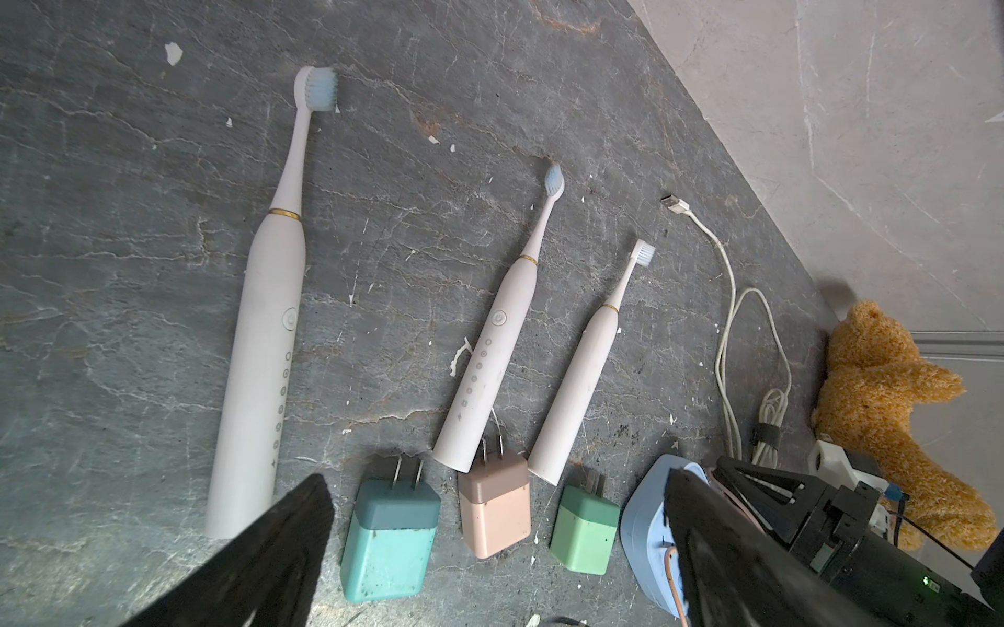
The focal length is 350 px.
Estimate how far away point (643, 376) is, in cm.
33.2
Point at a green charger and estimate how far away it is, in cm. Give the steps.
Location: (583, 534)
Edge pixels: (557, 515), (616, 529)
Size in the image = sqrt((616 - 557)^2 + (529 - 515)^2) = 61 px
Physical size ≈ 4.3 cm
Distance from the camera = focal length * physical size / size in the image = 350 * 4.3 / 61 = 24.7 cm
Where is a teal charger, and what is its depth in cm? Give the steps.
Location: (395, 517)
Edge pixels: (350, 524), (432, 543)
Size in the image = sqrt((432 - 350)^2 + (543 - 524)^2) = 84 px
Physical size ≈ 4.4 cm
Distance from the camera = focal length * physical size / size in the image = 350 * 4.4 / 84 = 18.3 cm
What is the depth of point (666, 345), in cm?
35.5
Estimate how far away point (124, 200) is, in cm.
15.5
